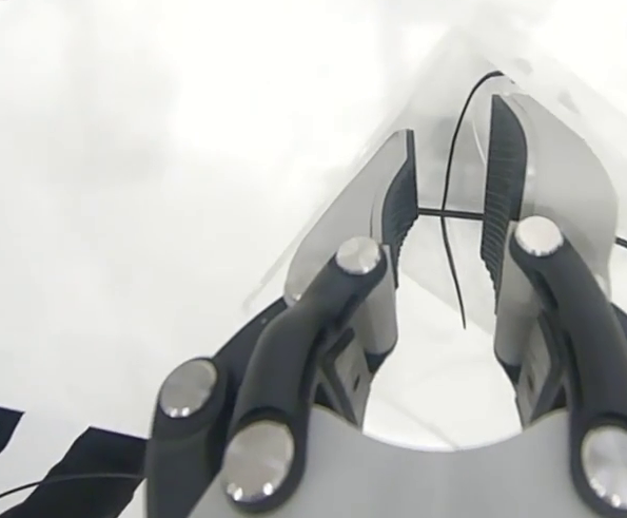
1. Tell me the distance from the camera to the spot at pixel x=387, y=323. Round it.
Around 4 inches
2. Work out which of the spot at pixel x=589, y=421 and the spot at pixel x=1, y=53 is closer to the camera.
The spot at pixel x=589, y=421
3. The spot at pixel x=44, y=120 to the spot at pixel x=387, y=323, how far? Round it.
Around 6 inches
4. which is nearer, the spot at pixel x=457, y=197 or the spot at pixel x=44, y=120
The spot at pixel x=457, y=197
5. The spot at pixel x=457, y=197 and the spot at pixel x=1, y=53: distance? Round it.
Around 6 inches
